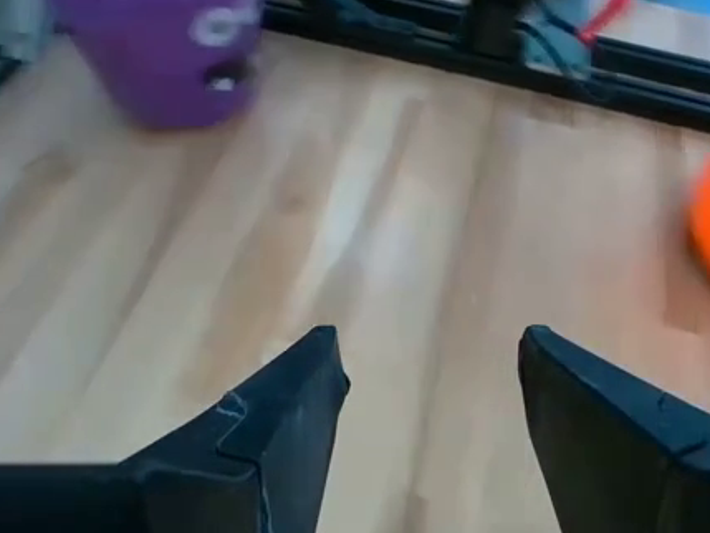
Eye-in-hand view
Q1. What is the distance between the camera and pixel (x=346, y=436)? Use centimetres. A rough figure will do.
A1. 30 cm

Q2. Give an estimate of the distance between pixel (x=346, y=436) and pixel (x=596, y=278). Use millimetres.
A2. 199 mm

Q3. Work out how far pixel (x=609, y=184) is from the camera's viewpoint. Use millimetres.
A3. 405 mm

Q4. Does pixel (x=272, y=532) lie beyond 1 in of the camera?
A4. yes

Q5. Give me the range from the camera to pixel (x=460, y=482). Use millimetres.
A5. 287 mm

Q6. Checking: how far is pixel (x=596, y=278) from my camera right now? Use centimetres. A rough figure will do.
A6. 36 cm

